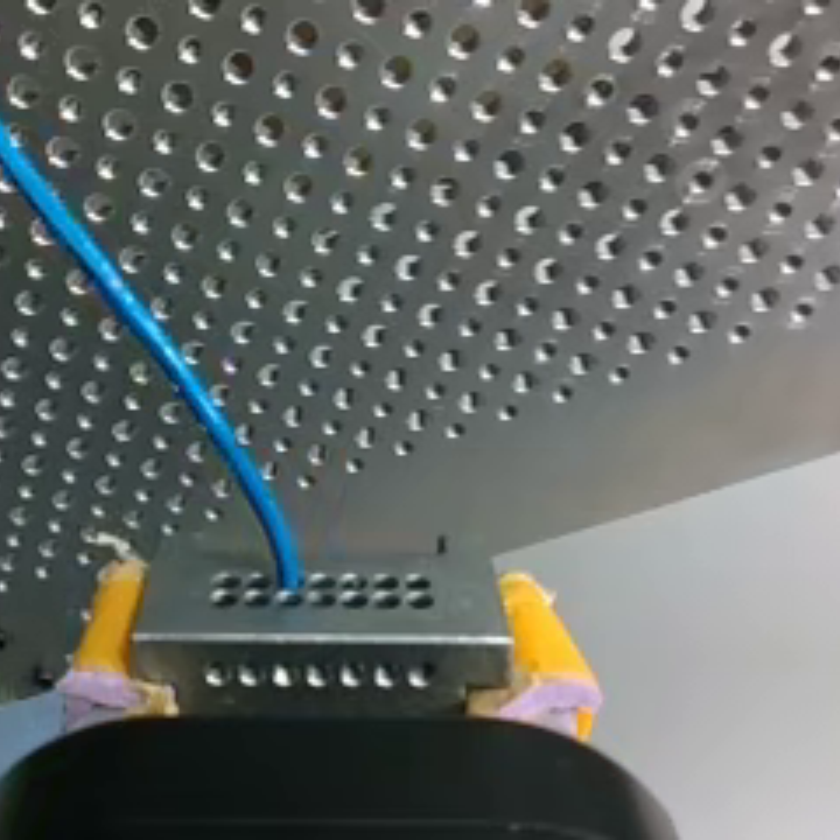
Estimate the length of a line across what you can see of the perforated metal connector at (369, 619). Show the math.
Actual size ≈ 4.0 cm
Opposite edges: (138, 619), (505, 619)
Size in the image = 505 - 138 = 367 px
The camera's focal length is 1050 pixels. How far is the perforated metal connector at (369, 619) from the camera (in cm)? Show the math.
Distance = focal length · actual size / size in the image = 1050 · 4.0 / 367 = 11.4 cm
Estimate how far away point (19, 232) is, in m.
0.336
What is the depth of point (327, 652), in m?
0.112
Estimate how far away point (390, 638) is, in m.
0.112
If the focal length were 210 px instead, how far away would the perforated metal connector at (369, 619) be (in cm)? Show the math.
Distance = focal length · actual size / size in the image = 210 · 4.0 / 367 = 2.3 cm
